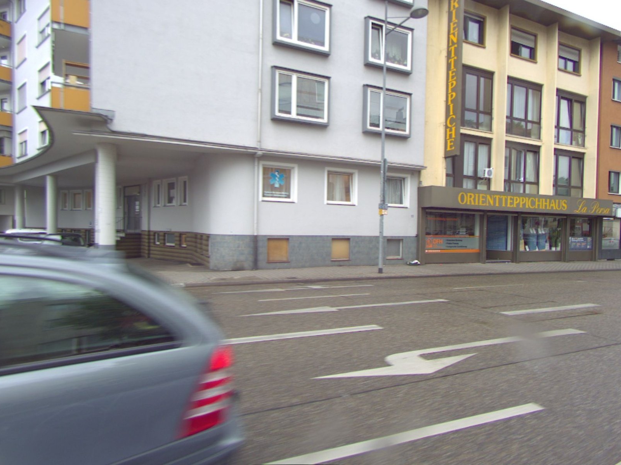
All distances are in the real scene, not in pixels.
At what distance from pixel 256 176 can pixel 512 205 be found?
13.1m

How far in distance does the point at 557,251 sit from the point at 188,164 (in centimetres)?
2089

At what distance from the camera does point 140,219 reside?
22.0m

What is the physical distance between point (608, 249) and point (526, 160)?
8.88 meters

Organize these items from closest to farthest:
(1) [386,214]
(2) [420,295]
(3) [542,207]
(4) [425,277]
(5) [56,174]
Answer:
(2) [420,295] → (4) [425,277] → (1) [386,214] → (3) [542,207] → (5) [56,174]

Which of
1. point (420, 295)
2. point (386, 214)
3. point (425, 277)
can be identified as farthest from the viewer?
point (386, 214)

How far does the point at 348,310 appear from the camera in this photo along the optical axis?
16.3 meters

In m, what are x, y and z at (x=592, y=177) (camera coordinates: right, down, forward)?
(17.19, -3.21, 23.87)

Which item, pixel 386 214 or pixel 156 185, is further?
pixel 156 185

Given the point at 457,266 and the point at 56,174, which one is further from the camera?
the point at 56,174

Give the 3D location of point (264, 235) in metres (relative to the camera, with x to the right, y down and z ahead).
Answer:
(-1.77, 0.10, 14.49)

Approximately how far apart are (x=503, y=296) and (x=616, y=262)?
1799cm

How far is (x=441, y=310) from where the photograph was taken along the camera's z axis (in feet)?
24.9

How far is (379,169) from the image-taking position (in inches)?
573

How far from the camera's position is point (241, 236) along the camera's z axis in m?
14.1

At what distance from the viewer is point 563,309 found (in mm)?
8017

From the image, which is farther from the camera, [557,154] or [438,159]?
[557,154]

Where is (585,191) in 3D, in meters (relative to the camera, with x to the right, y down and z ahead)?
(16.25, -2.33, 23.17)

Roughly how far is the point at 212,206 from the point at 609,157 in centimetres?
2477

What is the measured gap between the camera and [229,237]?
14066 millimetres

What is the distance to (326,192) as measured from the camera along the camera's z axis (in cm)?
1625

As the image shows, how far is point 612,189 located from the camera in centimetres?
2505

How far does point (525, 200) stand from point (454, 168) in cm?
423
